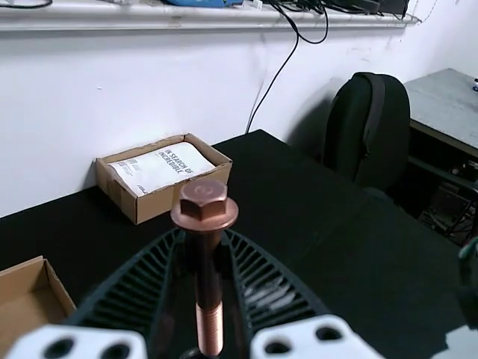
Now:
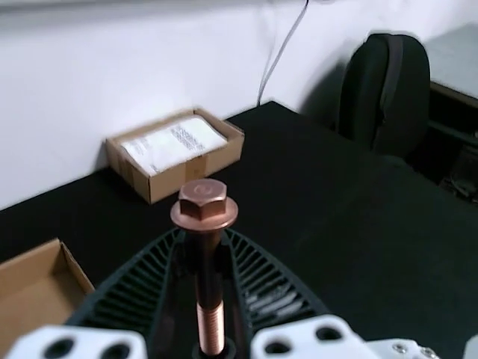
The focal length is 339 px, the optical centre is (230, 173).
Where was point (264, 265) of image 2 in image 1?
on the gripper
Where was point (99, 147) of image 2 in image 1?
[89, 167]
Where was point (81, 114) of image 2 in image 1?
[73, 133]
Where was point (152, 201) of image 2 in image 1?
[138, 221]
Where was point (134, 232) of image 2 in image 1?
[118, 252]
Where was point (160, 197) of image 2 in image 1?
[146, 218]
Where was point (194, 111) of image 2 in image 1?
[184, 137]
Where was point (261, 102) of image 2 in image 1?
[250, 131]
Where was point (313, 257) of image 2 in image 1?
hidden
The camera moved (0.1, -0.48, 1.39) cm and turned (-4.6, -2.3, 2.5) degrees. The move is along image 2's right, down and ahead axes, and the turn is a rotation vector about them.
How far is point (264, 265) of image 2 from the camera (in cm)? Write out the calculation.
Match in image 1: it moves with the camera, so can't triangulate
Depth by eye ≈ 9.8 cm
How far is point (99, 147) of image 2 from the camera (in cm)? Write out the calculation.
Match in image 1: (89, 167)
Lens distortion: small
With the camera's turn undone = (89, 167) rotated by (4.6, 2.3, -2.5) degrees = (103, 146)
Disparity in x = 103 - 99 = 4 px, too small to triangulate
Depth by eye ≈ 55.7 cm
